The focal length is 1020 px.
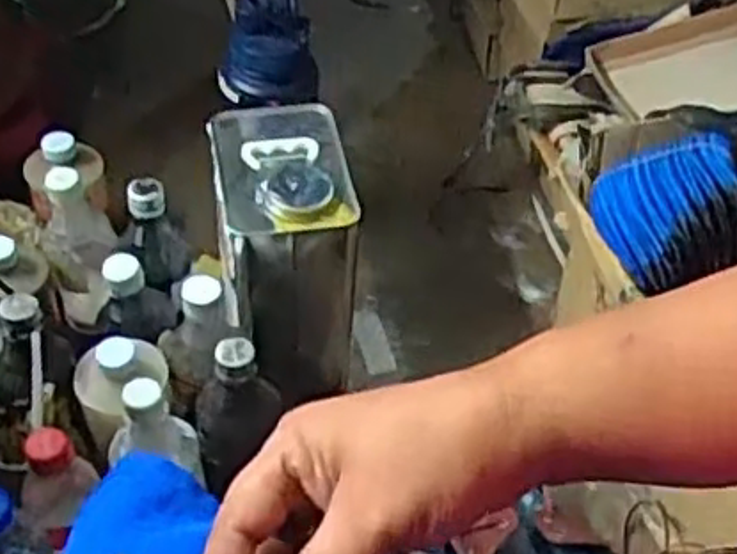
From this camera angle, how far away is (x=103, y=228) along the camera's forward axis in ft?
3.07

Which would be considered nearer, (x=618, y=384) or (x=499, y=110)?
(x=618, y=384)

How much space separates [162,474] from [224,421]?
326 millimetres

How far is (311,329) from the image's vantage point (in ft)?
3.14

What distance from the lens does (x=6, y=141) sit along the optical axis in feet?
3.82

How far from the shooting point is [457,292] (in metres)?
1.10

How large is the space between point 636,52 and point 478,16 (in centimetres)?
32.4

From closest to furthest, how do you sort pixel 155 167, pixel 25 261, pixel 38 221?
pixel 25 261 < pixel 38 221 < pixel 155 167

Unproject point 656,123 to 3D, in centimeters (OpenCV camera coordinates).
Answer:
(25.0, -13.3, 89.0)

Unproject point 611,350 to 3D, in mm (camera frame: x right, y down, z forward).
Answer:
(81, 25, 339)

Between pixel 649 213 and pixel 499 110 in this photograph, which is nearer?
pixel 649 213

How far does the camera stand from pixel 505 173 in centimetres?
115.7

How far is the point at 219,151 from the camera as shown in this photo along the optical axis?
2.815 feet

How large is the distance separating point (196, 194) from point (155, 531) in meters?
0.85

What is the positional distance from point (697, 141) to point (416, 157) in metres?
0.45

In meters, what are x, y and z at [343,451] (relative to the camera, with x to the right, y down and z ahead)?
(-0.008, 0.059, 0.344)

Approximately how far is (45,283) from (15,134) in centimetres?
35.2

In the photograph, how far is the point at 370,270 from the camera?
1097 mm

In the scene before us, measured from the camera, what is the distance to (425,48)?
138.6cm

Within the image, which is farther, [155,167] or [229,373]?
[155,167]

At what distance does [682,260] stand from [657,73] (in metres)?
0.34

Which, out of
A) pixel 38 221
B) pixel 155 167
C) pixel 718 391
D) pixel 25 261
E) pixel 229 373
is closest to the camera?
pixel 718 391

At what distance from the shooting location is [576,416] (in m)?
0.34
